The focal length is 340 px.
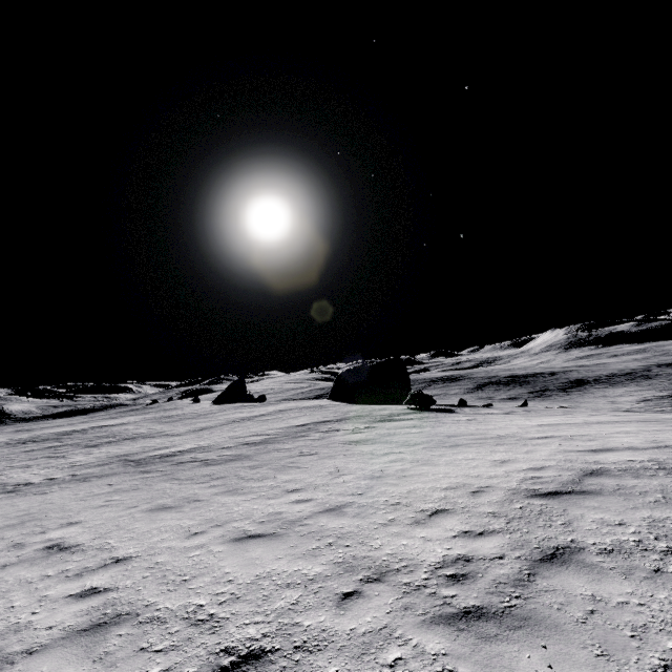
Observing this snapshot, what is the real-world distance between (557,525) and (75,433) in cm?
5416

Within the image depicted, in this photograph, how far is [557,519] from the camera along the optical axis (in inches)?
214

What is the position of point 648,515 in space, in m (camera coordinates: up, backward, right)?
(-2.80, -5.25, 4.88)

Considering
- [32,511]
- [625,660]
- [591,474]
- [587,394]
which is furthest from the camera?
[587,394]

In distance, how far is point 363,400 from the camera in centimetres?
4531

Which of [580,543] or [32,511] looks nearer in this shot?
[580,543]

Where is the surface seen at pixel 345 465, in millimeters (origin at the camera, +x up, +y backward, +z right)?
(-4312, -11172, 332)

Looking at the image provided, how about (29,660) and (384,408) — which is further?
(384,408)

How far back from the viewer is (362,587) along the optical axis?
423 cm

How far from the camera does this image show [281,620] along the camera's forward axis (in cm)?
380

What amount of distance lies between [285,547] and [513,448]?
8.35m

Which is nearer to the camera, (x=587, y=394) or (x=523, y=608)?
(x=523, y=608)

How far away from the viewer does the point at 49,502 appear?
38.0 feet

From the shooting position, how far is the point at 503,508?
6105 millimetres

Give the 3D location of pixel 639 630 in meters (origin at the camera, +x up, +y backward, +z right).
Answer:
(-2.70, -3.08, 2.78)

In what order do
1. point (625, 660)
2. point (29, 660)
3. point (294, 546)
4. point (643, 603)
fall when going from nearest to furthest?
point (625, 660)
point (643, 603)
point (29, 660)
point (294, 546)

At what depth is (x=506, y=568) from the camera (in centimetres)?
426

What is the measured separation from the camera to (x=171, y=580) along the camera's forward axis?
5.02 metres

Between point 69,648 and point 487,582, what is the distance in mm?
4840

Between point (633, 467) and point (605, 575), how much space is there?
5041 mm

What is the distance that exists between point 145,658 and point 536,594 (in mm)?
4200

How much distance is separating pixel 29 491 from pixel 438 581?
17472 mm

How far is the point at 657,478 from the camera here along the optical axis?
673cm
